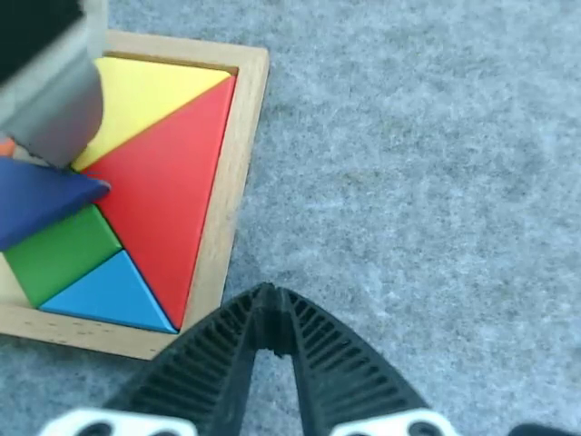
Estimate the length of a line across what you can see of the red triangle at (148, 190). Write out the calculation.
Real size: about 3.7 cm
Edges: (107, 181), (207, 203)
Apparent size = sqrt((207 - 107)^2 + (203 - 181)^2) = 102 px
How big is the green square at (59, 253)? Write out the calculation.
Real size: about 3.4 cm
Edges: (18, 281), (106, 222)
Apparent size = sqrt((106 - 18)^2 + (281 - 222)^2) = 106 px
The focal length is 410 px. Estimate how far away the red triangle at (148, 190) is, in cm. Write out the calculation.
Distance = focal length * real size / apparent size = 410 * 3.7 / 102 = 14.9 cm
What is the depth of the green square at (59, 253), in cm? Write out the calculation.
Distance = focal length * real size / apparent size = 410 * 3.4 / 106 = 13.2 cm
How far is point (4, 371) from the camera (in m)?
0.138
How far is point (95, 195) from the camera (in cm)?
14.1
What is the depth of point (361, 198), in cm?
15.0
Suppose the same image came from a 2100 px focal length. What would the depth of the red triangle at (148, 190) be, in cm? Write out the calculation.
Distance = focal length * real size / apparent size = 2100 * 3.7 / 102 = 76.2 cm
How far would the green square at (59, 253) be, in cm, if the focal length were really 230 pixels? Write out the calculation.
Distance = focal length * real size / apparent size = 230 * 3.4 / 106 = 7.4 cm
